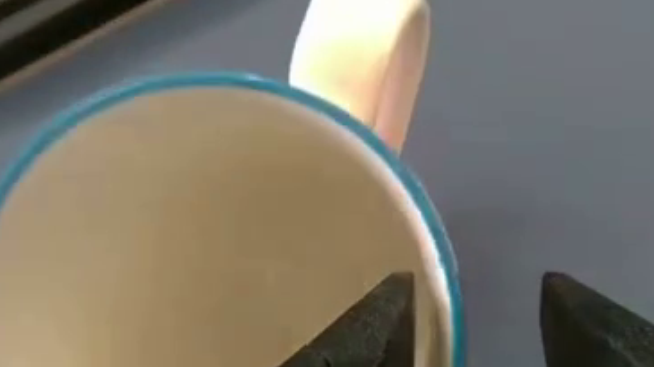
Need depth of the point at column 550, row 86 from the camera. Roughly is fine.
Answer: around 0.19 meters
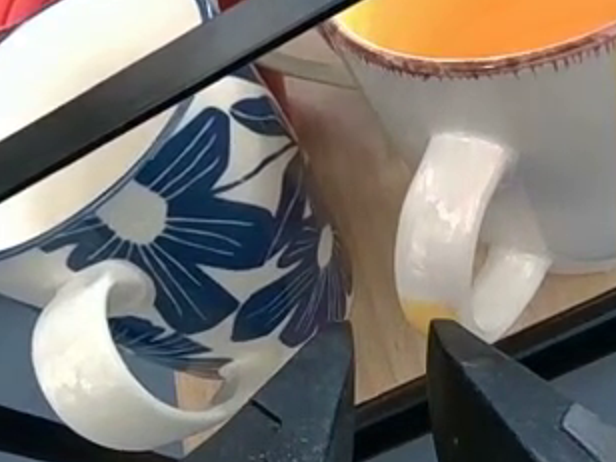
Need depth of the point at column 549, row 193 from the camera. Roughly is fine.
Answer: around 0.16 meters
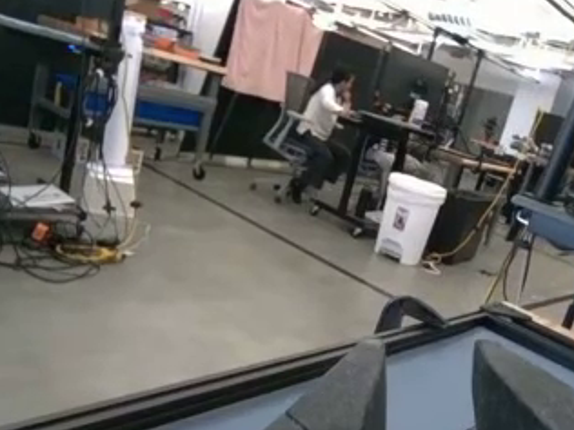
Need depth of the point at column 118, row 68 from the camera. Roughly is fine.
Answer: around 3.04 meters
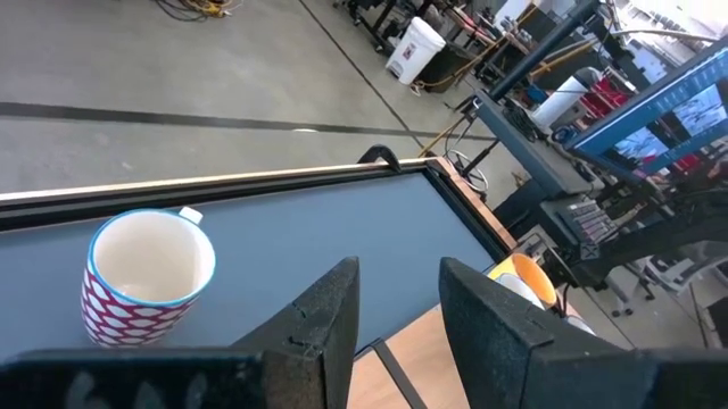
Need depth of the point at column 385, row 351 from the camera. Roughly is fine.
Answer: around 0.24 meters
